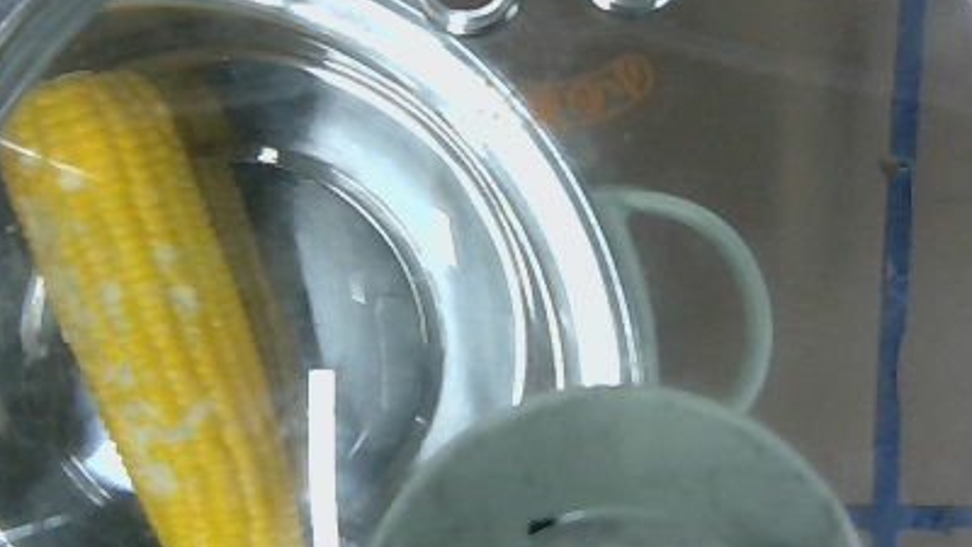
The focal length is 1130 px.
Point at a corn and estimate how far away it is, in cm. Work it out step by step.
Pixel: (108, 202)
Opposite edges: (96, 401), (254, 339)
Size in pixels = √((254 - 96)² + (401 - 339)²) = 170 px
Physical size ≈ 4.3 cm
Depth = focal length × physical size / size in pixels = 1130 × 4.3 / 170 = 28.6 cm
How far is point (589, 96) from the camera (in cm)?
40.3
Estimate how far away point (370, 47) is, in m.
0.265
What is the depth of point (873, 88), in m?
0.409
